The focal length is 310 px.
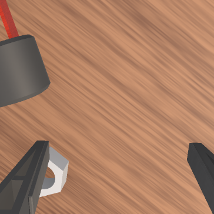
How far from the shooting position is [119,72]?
13.3cm

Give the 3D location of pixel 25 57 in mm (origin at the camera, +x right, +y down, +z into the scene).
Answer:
(-30, -18, 115)

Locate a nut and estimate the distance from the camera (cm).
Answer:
(59, 172), 13.9 cm

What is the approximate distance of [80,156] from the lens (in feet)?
0.482

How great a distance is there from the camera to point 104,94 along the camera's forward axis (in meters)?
0.136

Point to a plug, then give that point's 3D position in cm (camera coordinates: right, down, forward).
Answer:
(6,61), at (-3.6, -1.6, 11.1)

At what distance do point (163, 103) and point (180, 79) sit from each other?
1.2 cm

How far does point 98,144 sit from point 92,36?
4.8 cm

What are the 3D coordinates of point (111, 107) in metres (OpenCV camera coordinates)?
(0.002, 0.000, 0.138)

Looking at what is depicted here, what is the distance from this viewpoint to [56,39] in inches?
5.21

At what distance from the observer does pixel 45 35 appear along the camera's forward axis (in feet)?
0.435

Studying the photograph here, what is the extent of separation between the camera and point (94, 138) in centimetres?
14.3

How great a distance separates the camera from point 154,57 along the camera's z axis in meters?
0.129

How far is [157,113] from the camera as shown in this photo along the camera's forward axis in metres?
0.135
